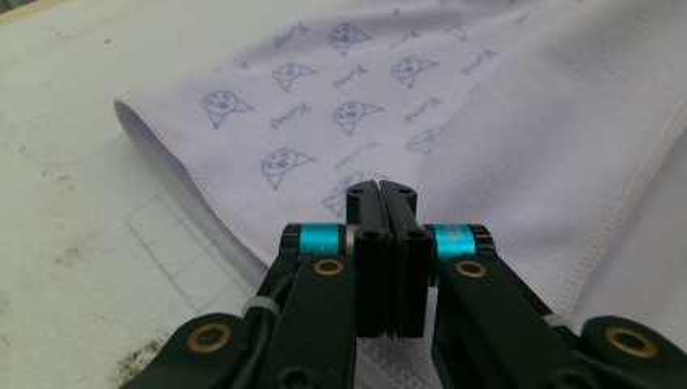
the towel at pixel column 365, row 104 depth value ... 220 millimetres
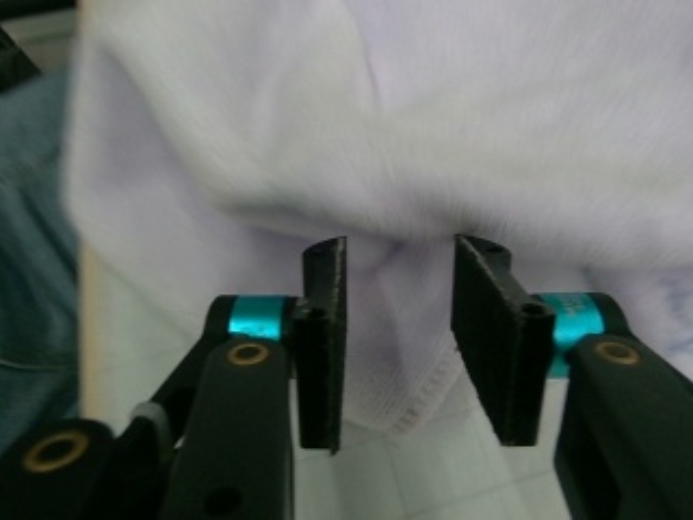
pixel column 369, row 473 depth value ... 122 millimetres
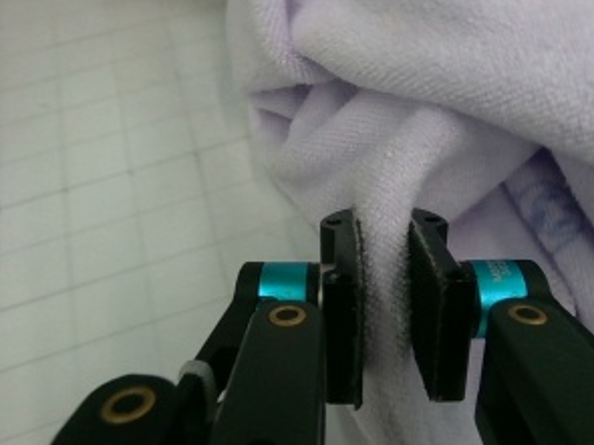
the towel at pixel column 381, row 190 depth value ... 97 millimetres
